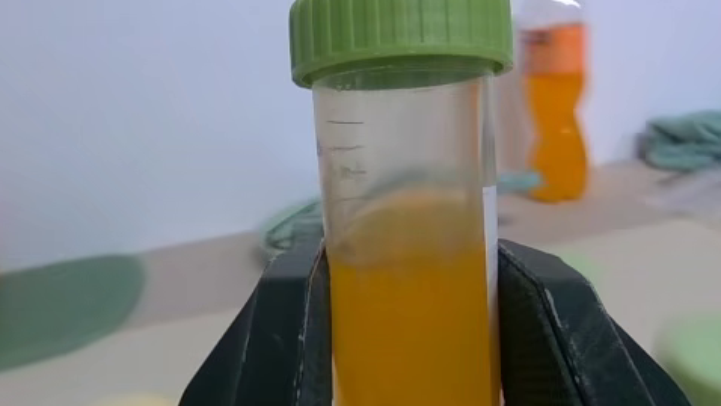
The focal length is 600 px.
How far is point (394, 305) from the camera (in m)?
0.088
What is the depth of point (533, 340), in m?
0.077
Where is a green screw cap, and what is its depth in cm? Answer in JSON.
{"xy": [367, 17], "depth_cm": 7.9}
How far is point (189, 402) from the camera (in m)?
0.066
